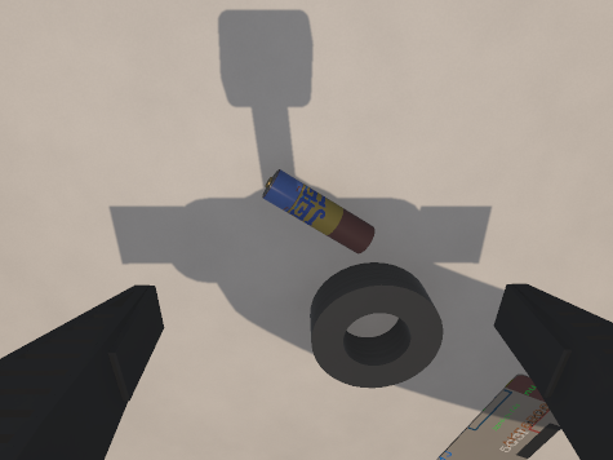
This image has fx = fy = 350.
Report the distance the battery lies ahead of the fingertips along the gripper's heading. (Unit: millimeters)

49 mm

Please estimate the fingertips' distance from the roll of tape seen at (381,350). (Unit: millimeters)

93 mm

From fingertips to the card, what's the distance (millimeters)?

200 mm

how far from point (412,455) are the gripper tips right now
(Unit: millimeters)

192 mm

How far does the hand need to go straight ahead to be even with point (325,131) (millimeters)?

64 mm

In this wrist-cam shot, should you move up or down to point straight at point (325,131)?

up

